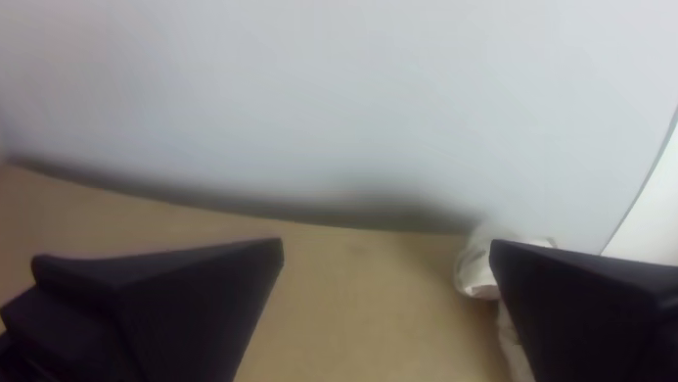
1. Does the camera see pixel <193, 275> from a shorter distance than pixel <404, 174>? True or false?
true
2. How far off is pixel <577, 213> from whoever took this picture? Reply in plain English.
Roughly 22.8in.
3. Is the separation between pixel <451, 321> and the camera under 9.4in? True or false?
false
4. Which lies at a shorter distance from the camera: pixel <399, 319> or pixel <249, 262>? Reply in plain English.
It's pixel <249, 262>.
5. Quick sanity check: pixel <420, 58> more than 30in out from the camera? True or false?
false
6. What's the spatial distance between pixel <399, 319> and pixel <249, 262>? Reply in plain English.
It comes to 12.6in.
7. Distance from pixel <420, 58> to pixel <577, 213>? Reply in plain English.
They're about 18.8in apart.
